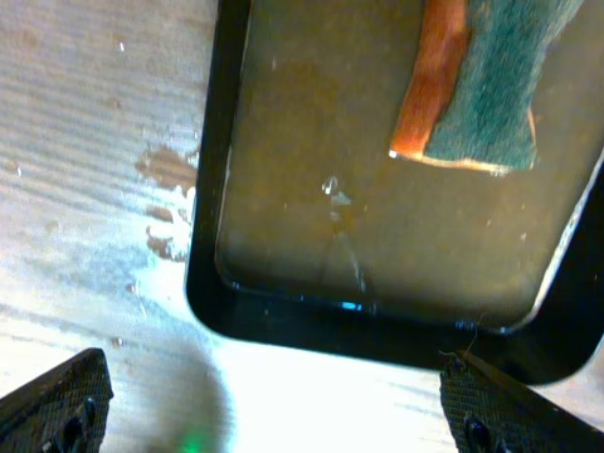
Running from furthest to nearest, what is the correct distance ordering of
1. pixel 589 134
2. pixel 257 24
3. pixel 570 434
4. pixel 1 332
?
pixel 1 332 > pixel 589 134 > pixel 257 24 > pixel 570 434

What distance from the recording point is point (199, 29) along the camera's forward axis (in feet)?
0.577

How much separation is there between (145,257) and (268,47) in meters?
0.121

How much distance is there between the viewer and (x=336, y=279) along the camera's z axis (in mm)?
215

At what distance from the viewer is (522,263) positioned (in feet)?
0.707

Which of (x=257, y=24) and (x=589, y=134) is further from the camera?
(x=589, y=134)

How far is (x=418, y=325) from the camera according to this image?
220mm

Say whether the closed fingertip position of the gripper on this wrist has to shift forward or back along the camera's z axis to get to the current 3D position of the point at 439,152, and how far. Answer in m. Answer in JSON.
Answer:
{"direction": "forward", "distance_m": 0.071}

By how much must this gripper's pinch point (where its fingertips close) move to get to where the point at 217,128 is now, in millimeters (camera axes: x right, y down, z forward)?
(-28, -74, 70)

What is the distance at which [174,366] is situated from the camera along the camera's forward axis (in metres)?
0.233

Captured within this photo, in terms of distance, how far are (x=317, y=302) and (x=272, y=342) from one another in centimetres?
4.4

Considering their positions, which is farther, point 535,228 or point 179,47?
point 535,228

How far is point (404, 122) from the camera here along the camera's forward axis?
182 millimetres

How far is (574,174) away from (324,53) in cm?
13.2

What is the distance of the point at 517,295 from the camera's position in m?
0.221

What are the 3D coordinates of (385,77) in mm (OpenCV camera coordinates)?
(37, -66, 183)

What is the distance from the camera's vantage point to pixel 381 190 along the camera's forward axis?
20.0cm

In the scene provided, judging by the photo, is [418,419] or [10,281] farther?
[418,419]

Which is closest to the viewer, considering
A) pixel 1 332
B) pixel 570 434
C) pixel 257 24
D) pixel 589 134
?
pixel 570 434

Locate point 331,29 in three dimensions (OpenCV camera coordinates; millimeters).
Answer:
(12, -84, 175)

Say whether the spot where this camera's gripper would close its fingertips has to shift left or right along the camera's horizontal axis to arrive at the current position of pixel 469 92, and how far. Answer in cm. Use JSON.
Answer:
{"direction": "right", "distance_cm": 7.0}

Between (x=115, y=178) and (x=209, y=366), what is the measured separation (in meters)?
0.119

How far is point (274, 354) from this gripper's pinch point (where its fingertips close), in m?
0.144

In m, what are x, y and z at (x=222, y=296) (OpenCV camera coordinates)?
(-0.040, 0.035, 0.201)

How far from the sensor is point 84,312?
219 millimetres

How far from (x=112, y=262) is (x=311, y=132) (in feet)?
0.405

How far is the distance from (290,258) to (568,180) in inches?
5.47
